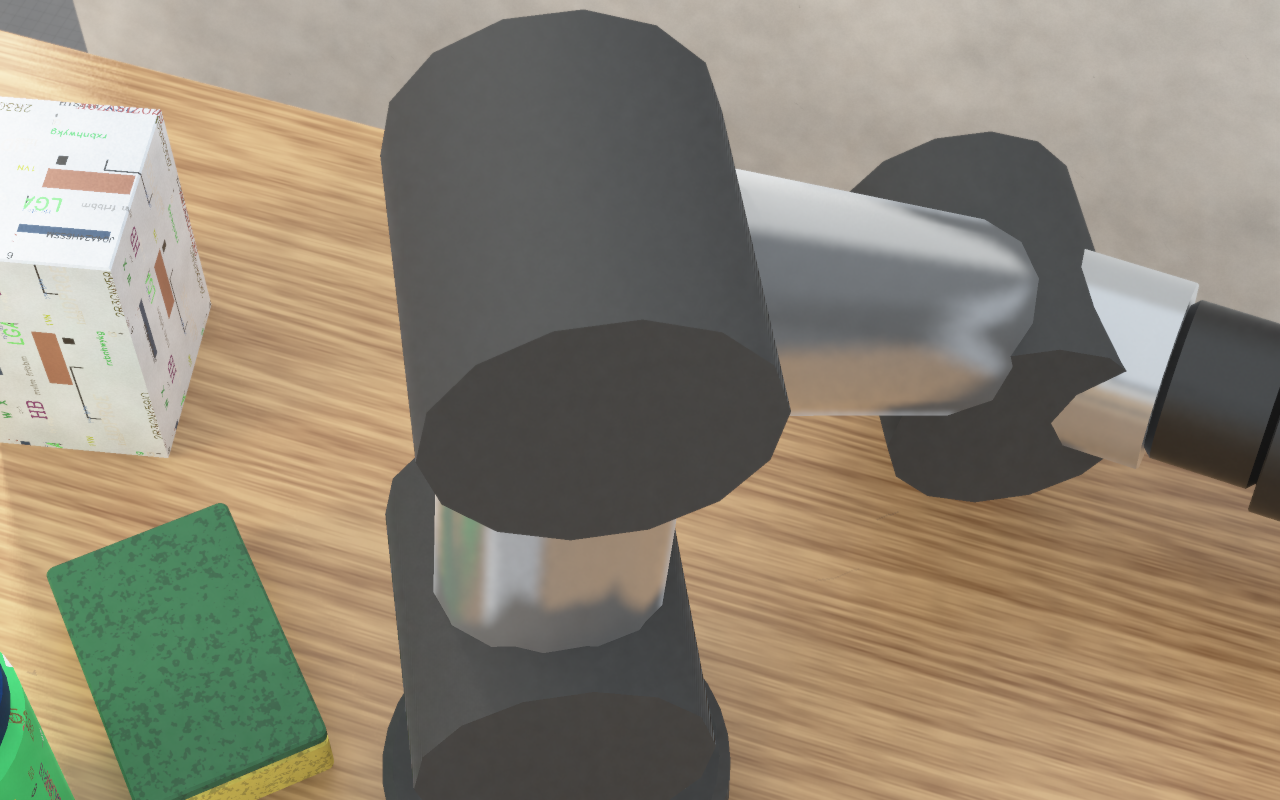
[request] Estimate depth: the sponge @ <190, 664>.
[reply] Somewhere near 85.3 centimetres.
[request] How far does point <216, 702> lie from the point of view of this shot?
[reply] 84.4 centimetres.
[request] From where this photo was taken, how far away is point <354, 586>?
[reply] Estimated at 90.4 centimetres.
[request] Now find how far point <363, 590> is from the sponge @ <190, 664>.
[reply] Straight line: 7.9 centimetres.
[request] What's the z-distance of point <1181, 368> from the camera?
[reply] Roughly 82.3 centimetres from the viewpoint.
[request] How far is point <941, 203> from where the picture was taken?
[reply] That's 84.6 centimetres.
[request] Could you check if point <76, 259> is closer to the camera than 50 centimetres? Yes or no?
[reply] No
